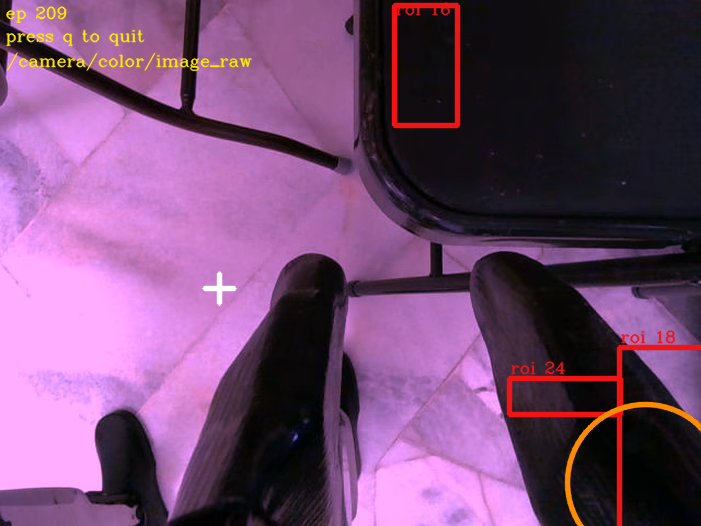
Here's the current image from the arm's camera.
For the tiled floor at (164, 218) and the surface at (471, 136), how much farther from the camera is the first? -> It's 0.400 metres farther away.
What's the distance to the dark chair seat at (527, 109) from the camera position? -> That's 0.269 metres.
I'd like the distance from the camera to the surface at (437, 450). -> I'd say 0.639 metres.
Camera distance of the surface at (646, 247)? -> I'd estimate 0.291 metres.
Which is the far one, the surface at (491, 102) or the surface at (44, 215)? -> the surface at (44, 215)
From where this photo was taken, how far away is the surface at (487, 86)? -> Somewhere near 0.269 metres.
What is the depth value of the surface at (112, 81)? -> Looks like 0.469 metres.
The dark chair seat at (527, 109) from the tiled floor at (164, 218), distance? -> Straight line: 0.559 metres.
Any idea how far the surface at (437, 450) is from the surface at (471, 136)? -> That's roughly 0.515 metres.
